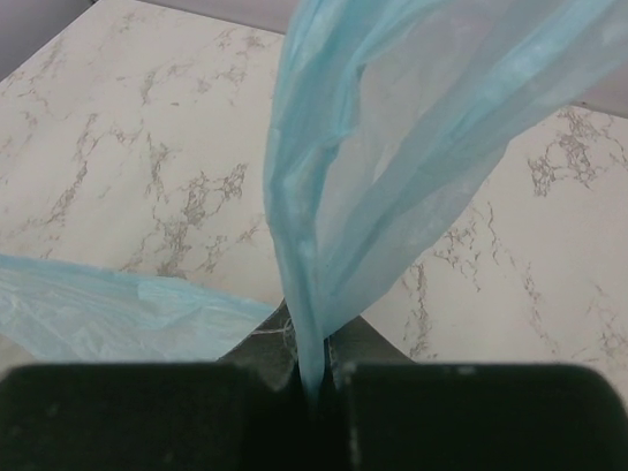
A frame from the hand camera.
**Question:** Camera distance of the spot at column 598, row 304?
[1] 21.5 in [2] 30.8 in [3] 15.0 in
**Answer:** [3] 15.0 in

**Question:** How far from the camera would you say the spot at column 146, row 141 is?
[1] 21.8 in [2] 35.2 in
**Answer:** [1] 21.8 in

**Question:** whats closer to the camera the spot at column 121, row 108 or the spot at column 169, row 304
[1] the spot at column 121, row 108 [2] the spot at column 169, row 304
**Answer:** [2] the spot at column 169, row 304

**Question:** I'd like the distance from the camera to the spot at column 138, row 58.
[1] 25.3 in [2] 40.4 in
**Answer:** [1] 25.3 in

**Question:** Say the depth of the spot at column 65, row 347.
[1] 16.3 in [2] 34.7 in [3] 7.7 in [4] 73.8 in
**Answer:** [1] 16.3 in

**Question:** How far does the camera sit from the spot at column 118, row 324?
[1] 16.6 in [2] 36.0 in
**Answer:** [1] 16.6 in

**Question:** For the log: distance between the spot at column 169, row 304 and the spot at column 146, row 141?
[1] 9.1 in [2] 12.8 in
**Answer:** [1] 9.1 in

